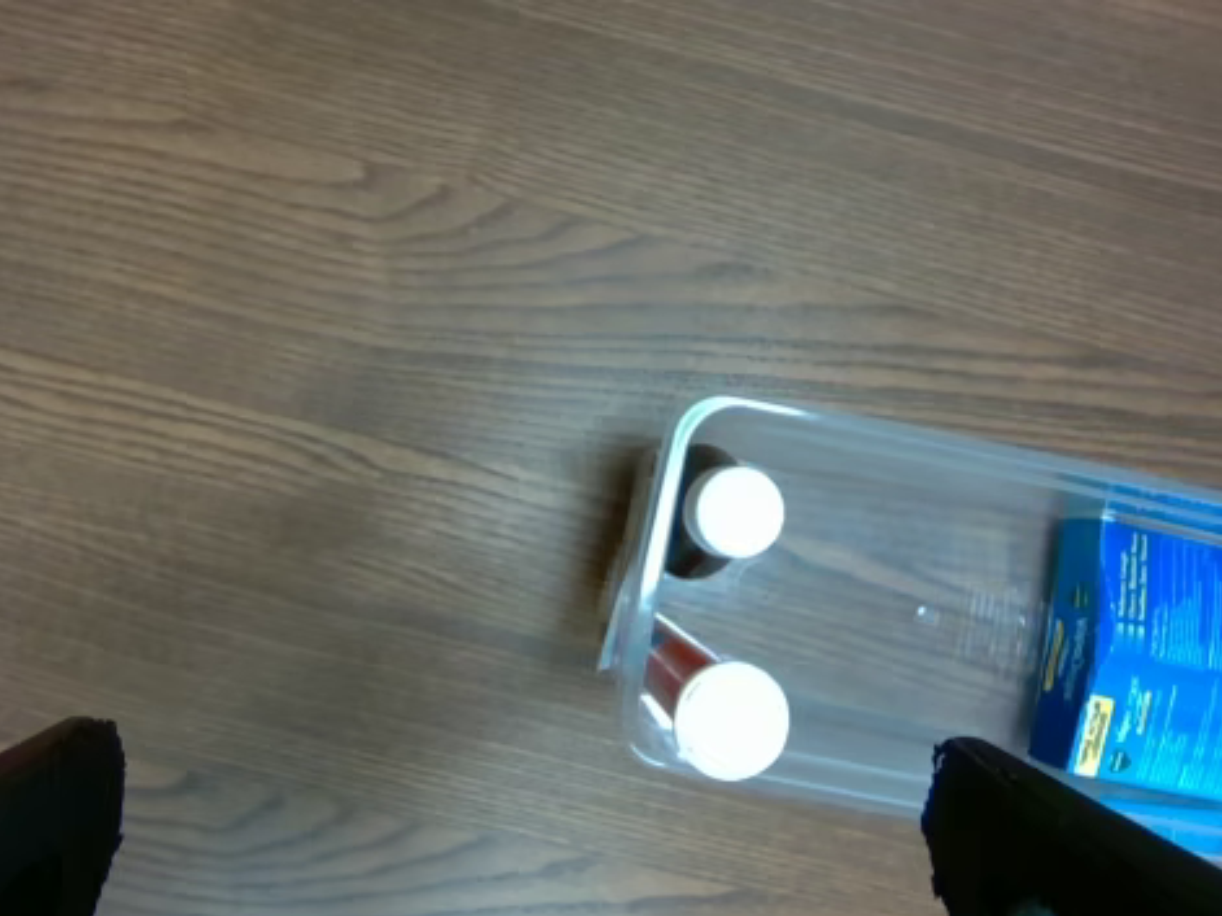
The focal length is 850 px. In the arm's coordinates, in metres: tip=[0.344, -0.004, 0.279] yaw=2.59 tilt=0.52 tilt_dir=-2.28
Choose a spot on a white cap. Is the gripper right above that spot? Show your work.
White cap: pixel (730, 704)
Where the gripper would land: (462, 582)
Gap right in the picture ≈ 0.075 m
Gap up in the picture ≈ -0.024 m
Picture right, in the arm's axes = (cos(yaw), sin(yaw)) = (cos(2.59), sin(2.59)) = (-0.852, 0.524)
Picture up, in the arm's axes = (-sin(yaw), cos(yaw)) = (-0.524, -0.852)
Move = gap right × picture right + gap up × picture up = 0.075 × (-0.852, 0.524) + (-0.024) × (-0.524, -0.852) = (-0.051, 0.060) m
New position = tip + move = (0.344, -0.004) + (-0.051, 0.060) = (0.293, 0.056) m
Distance to move = √((-0.051)² + 0.060²) = 0.079 m
Lined up (within 0.02 m)? 0.079 ≥ 0.02, so no
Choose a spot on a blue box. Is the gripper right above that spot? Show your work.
Blue box: pixel (1155, 598)
Where the gripper would land: (462, 582)
Gap right in the picture ≈ 0.302 m
Gap up in the picture ≈ -0.003 m
Picture right, in the arm's axes = (cos(yaw), sin(yaw)) = (cos(2.59), sin(2.59)) = (-0.852, 0.524)
Picture up, in the arm's axes = (-sin(yaw), cos(yaw)) = (-0.524, -0.852)
Move = gap right × picture right + gap up × picture up = 0.302 × (-0.852, 0.524) + (-0.003) × (-0.524, -0.852) = (-0.256, 0.161) m
New position = tip + move = (0.344, -0.004) + (-0.256, 0.161) = (0.088, 0.157) m
Distance to move = √((-0.256)² + 0.161²) = 0.302 m
Lined up (within 0.02 m)? 0.302 ≥ 0.02, so no
